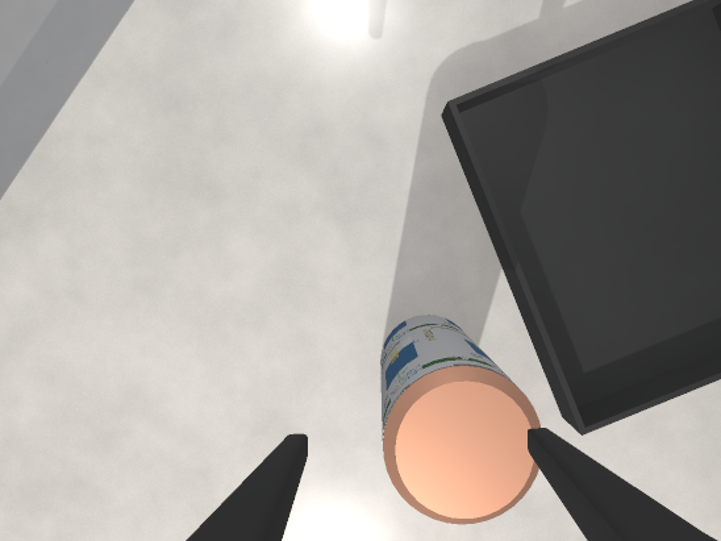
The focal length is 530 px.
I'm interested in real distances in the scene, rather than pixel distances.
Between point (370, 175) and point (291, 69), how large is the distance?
7.4cm

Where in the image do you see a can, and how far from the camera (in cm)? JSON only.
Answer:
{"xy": [453, 424], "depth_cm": 17.0}

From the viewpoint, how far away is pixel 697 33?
0.942 feet

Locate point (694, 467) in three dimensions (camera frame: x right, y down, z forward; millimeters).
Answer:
(194, 115, 302)

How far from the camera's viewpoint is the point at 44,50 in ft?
3.946

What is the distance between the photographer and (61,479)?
1.032ft

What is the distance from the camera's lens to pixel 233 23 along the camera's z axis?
0.979 feet

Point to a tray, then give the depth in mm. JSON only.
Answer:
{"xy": [645, 204], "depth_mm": 293}

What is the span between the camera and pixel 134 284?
0.307 metres

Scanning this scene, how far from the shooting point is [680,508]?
11.95 inches

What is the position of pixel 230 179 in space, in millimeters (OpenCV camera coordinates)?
(-73, -52, 303)

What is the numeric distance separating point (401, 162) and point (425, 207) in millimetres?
29

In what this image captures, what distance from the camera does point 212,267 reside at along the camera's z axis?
0.305m

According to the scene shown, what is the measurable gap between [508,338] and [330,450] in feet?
0.397

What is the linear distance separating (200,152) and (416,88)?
12.7 centimetres

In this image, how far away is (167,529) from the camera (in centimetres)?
31.4
